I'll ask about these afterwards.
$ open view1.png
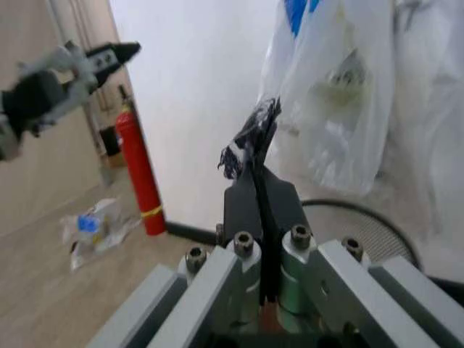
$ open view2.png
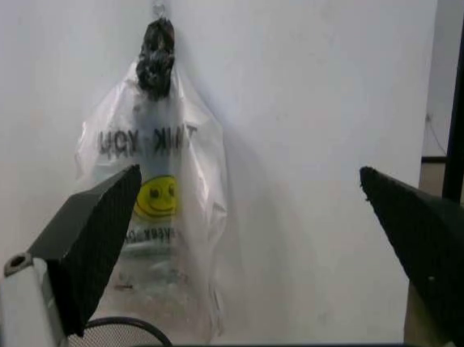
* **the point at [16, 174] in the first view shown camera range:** 165 cm
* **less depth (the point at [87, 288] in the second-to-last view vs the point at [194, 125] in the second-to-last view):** the point at [194, 125] in the second-to-last view
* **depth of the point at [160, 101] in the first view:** 84 cm
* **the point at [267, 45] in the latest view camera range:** 49 cm
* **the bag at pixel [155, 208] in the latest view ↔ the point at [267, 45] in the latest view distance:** 31 cm
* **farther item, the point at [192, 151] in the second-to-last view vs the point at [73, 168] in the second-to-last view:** the point at [73, 168] in the second-to-last view
